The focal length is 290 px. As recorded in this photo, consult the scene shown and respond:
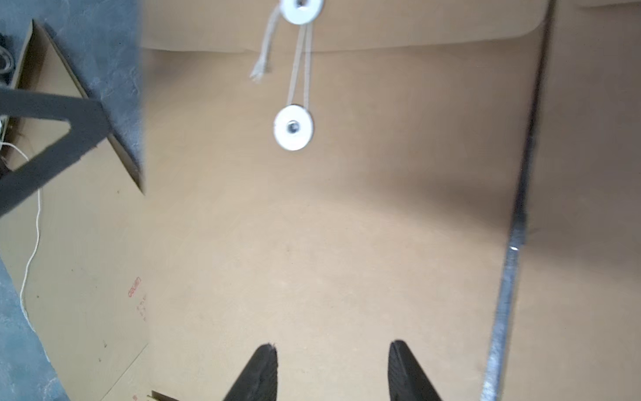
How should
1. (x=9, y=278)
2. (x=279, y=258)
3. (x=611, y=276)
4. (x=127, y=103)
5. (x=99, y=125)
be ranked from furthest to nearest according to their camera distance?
(x=9, y=278) → (x=127, y=103) → (x=279, y=258) → (x=99, y=125) → (x=611, y=276)

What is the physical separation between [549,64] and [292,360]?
0.697ft

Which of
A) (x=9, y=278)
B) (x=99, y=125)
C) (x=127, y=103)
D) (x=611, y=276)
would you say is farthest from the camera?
(x=9, y=278)

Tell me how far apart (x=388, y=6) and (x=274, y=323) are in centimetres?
19.5

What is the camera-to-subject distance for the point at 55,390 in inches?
13.33

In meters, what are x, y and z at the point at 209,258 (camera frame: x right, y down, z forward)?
(-0.084, 0.040, 0.225)

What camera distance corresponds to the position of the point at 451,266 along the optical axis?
0.502 ft

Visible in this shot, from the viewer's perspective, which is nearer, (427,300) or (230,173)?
(427,300)

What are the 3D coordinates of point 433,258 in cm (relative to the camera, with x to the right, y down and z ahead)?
(6.2, 2.9, 15.7)

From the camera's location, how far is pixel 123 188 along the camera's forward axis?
0.262 meters

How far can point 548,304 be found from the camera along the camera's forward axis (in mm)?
135

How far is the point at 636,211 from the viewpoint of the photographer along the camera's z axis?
12.0 cm

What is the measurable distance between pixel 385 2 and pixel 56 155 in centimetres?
17.6

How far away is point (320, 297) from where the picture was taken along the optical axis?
187 millimetres

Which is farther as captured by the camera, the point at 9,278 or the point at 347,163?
the point at 9,278

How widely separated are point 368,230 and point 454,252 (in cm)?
4.7

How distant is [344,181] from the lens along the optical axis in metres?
0.175

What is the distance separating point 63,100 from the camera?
139mm

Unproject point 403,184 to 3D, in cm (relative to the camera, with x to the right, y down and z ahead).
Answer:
(4.7, -0.8, 16.1)

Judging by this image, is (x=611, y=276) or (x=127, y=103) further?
(x=127, y=103)

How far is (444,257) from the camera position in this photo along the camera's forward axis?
0.506ft

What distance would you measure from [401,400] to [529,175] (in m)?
0.112

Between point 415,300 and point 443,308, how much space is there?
0.59 inches
